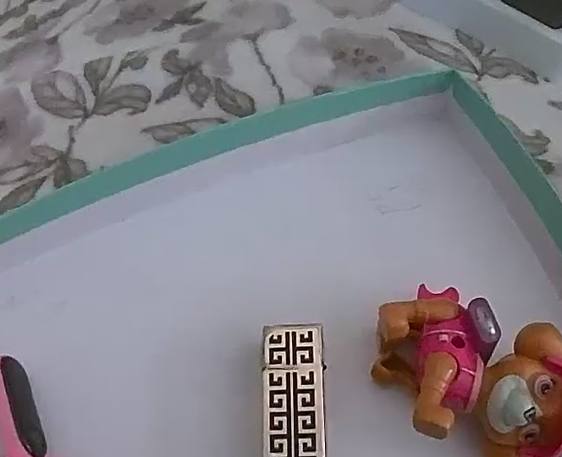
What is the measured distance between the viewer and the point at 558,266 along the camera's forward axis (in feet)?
0.611

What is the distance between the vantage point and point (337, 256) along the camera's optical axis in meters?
0.205

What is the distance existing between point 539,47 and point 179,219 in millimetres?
214

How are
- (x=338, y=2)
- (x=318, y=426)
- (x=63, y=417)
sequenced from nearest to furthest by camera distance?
(x=318, y=426)
(x=63, y=417)
(x=338, y=2)

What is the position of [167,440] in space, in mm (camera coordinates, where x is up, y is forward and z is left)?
(-74, 171, 41)

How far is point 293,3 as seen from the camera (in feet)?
1.013

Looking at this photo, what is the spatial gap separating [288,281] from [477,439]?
0.303 ft

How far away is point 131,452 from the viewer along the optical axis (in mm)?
169

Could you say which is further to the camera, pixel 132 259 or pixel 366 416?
pixel 132 259

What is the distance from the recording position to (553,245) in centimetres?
18.6

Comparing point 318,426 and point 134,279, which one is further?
point 134,279

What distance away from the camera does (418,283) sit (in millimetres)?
196

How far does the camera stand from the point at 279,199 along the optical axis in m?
0.222

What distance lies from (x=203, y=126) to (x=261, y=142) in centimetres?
4.8

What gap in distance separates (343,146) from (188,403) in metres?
0.131

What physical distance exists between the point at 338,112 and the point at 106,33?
187 mm

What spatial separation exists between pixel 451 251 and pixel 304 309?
0.064 m

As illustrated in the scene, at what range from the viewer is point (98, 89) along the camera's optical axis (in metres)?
0.279

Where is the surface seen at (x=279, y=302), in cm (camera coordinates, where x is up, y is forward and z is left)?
(-2.8, 19.6, 0.0)

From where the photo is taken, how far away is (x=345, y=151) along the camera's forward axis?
23.4cm

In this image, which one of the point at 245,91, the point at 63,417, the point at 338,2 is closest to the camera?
the point at 63,417

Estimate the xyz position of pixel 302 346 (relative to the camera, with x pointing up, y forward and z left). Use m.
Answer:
(-0.039, 0.169, -0.007)
